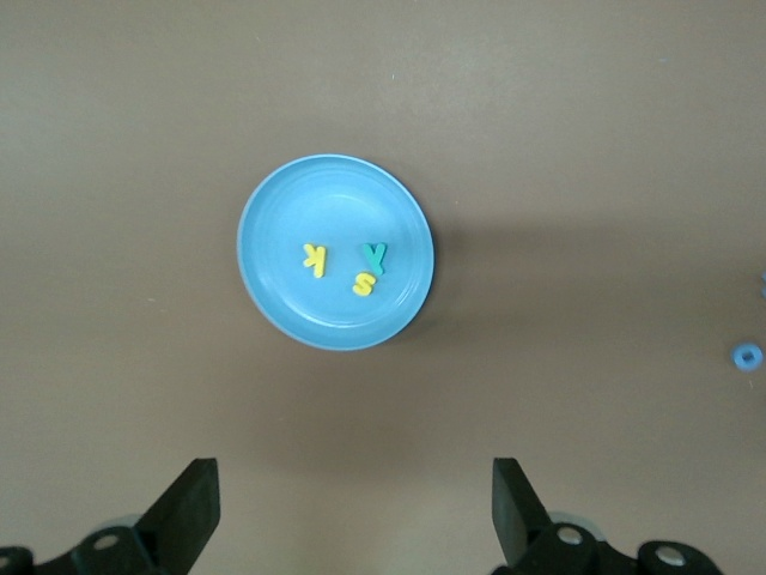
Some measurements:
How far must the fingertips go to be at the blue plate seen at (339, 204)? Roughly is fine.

33 cm.

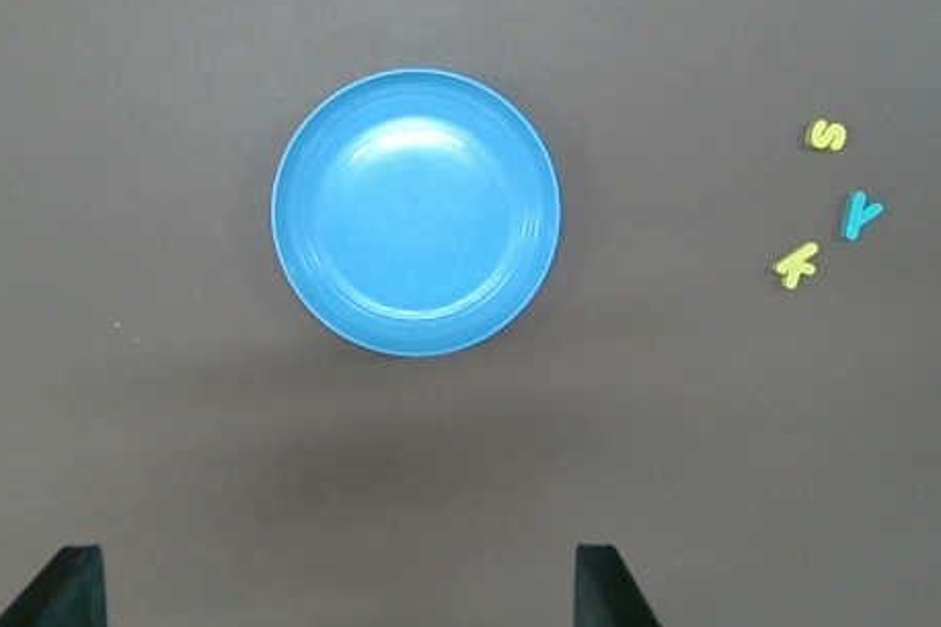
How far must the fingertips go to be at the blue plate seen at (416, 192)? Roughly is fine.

41 cm.

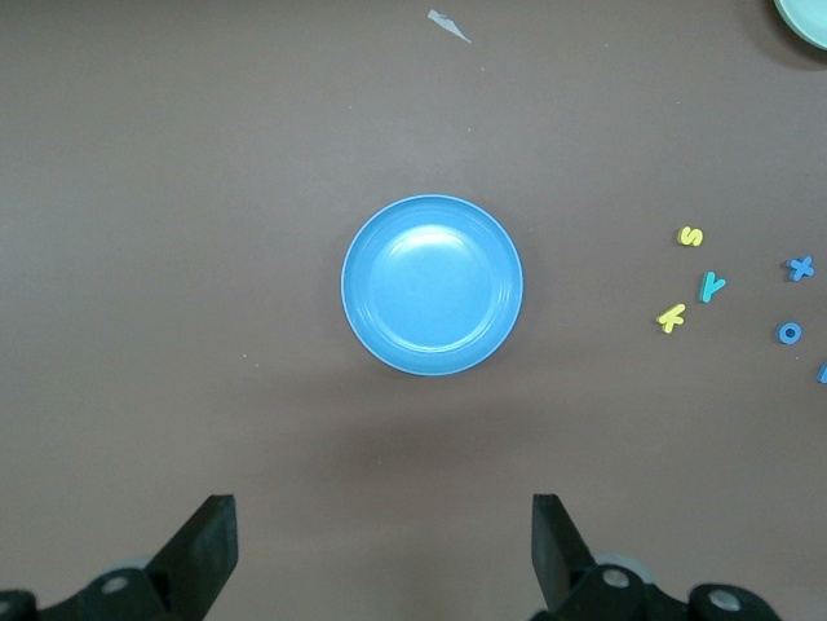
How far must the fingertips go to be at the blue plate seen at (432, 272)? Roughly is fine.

41 cm.

